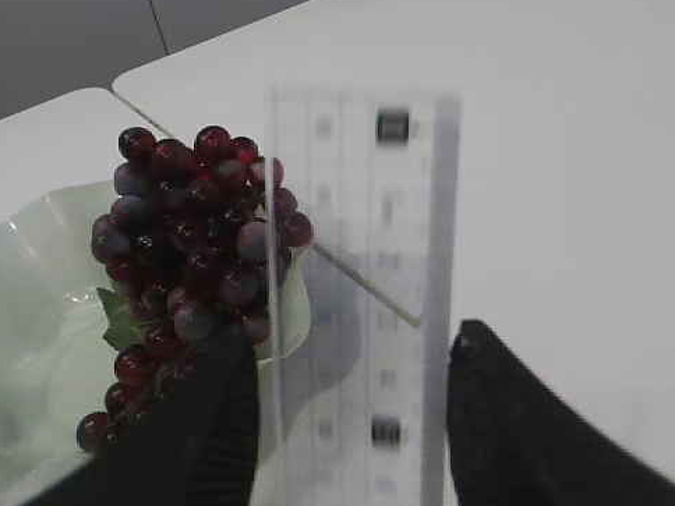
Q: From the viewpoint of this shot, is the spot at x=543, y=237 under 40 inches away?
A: yes
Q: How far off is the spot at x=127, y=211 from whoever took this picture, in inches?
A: about 13.5 inches
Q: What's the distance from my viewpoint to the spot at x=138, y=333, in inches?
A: about 15.0 inches
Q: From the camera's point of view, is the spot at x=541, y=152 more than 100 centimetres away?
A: no
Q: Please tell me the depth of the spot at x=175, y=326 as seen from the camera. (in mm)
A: about 309 millimetres
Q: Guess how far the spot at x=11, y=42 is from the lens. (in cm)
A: about 101.8 centimetres
